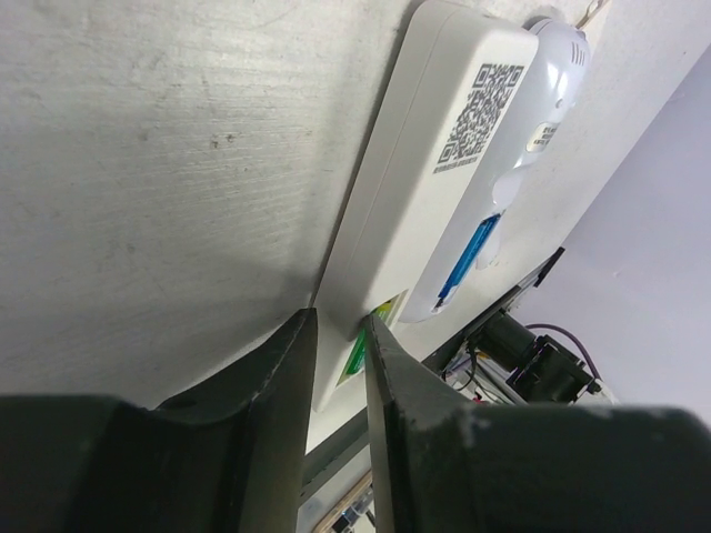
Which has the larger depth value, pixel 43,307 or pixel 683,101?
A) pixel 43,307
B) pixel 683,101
B
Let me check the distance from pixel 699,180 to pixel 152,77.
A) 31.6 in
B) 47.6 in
A
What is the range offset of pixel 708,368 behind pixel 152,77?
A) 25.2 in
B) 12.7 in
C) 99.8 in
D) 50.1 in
A
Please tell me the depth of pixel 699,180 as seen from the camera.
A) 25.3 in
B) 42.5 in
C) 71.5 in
A
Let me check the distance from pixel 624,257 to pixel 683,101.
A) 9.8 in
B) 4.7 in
A
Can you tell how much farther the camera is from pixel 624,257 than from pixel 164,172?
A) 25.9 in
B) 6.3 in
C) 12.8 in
A
